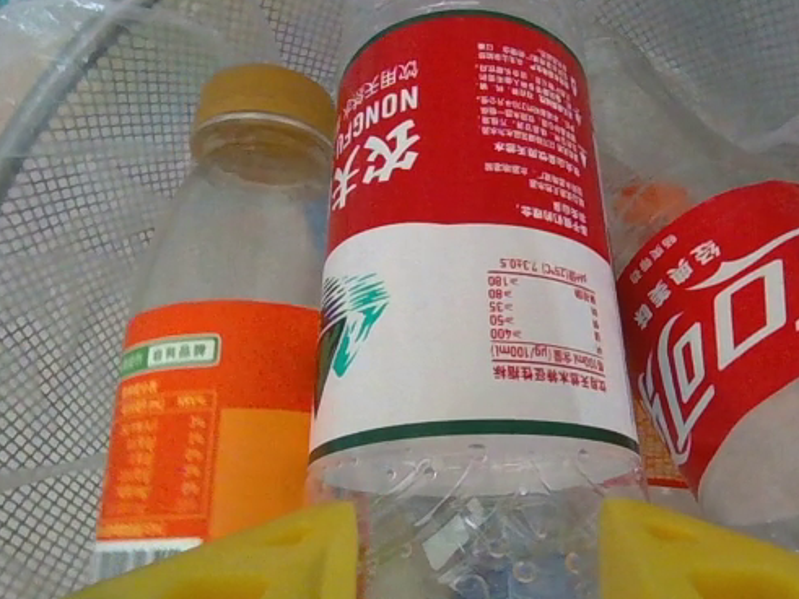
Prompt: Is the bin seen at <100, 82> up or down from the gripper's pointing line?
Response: For pointing at the bin seen at <100, 82>, the required vertical shift in gripper coordinates is up.

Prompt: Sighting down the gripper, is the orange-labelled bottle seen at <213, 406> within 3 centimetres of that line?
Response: no

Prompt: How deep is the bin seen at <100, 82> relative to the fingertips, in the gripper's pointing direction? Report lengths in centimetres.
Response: About 11.6 centimetres.

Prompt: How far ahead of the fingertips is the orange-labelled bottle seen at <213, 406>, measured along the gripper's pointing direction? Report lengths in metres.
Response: The orange-labelled bottle seen at <213, 406> is 0.038 metres ahead.

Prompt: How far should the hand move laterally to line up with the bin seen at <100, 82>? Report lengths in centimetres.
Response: Roughly 10.4 centimetres to the left for the bin seen at <100, 82>.

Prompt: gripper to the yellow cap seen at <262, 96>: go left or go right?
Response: Left, judging by the image.

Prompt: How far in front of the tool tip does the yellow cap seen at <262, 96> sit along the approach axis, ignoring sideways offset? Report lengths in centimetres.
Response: I'd say 10.1 centimetres.

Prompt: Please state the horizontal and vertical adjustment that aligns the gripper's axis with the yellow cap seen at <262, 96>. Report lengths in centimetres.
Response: The in-plane displacement from the gripper axis to the yellow cap seen at <262, 96> amounts to 5.4 centimetres to the left and 4.5 centimetres up.

